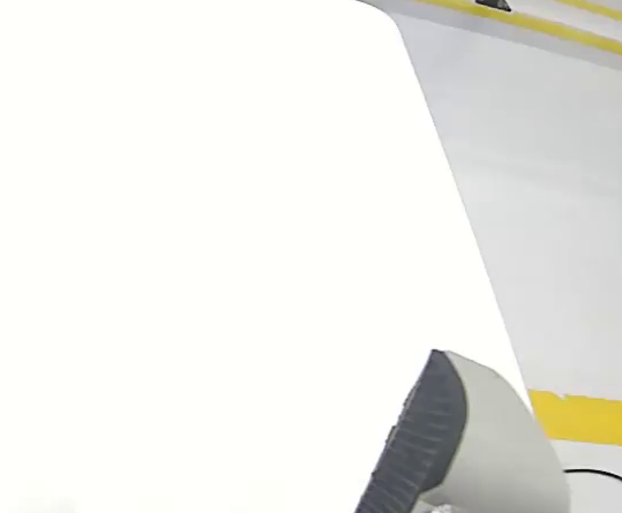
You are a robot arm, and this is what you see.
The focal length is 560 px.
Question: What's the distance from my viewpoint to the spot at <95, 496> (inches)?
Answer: 7 in

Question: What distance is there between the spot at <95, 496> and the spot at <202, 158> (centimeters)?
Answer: 19 cm

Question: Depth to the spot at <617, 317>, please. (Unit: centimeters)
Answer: 135 cm

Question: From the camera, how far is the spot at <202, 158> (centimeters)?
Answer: 30 cm

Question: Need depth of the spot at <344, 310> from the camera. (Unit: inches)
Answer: 10 in

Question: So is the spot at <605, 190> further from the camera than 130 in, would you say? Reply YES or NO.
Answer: NO

